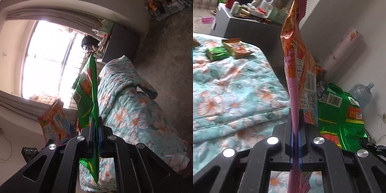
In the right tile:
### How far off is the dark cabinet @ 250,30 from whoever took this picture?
Approximately 1.037 metres.

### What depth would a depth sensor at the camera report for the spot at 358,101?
That's 1.375 metres.

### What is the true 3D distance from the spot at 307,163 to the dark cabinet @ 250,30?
That's roughly 1.173 metres.

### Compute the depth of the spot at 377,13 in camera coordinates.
The depth is 1.184 metres.

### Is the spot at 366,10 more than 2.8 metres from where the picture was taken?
no

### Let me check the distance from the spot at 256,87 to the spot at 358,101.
Looks like 1.296 metres.

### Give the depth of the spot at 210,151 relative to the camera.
It's roughly 0.222 metres from the lens.

